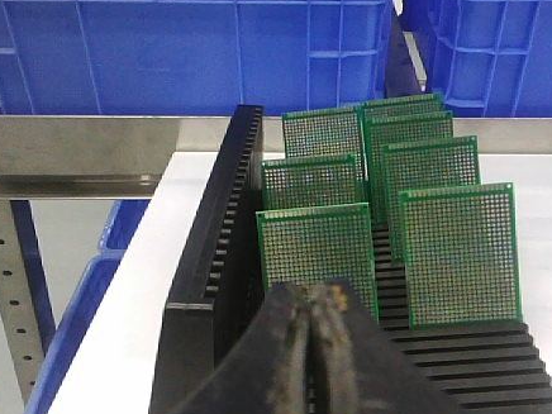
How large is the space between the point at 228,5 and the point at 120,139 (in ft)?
0.58

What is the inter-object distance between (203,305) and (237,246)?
0.07m

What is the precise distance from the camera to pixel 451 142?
0.39 meters

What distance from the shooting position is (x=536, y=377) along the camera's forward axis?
29.6cm

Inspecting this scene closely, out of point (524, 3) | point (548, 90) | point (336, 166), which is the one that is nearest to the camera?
point (336, 166)

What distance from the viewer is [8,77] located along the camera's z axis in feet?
1.96

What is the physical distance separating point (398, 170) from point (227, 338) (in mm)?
176

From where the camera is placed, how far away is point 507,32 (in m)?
0.55

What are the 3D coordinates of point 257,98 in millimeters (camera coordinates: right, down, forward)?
(-18, -106, 600)

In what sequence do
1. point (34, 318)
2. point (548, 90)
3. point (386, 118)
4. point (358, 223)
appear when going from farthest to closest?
1. point (34, 318)
2. point (548, 90)
3. point (386, 118)
4. point (358, 223)

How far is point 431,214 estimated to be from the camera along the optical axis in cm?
32.9

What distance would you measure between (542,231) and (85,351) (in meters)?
0.34

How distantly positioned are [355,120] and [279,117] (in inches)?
6.37

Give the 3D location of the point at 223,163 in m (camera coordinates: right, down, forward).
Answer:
(-0.032, -0.026, 0.381)

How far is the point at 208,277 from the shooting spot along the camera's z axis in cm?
26.5

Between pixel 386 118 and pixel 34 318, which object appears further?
pixel 34 318

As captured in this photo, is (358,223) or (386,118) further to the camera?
(386,118)

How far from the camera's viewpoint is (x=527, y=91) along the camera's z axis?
58.3 cm

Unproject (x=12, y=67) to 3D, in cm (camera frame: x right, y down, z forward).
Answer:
(-24.5, -13.0, 59.0)

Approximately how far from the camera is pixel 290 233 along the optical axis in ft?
1.08

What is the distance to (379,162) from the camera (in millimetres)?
431

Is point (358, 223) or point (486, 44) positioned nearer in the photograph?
point (358, 223)

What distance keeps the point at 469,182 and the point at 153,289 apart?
0.22m
